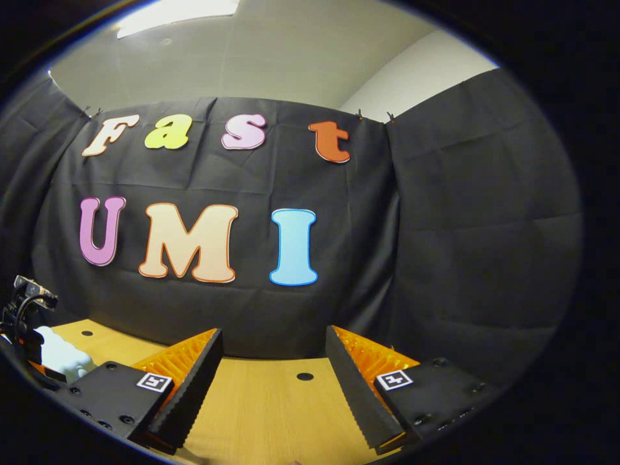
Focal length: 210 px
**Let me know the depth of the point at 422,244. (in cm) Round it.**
That's 79cm.

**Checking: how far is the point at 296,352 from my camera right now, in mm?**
The camera is 660mm from the point at 296,352.

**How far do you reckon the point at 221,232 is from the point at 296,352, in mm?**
About 580mm, straight-line.

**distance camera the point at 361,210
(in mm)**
Depth: 867mm.

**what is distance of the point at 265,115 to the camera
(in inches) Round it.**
Maybe 34in.

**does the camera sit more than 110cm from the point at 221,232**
No.

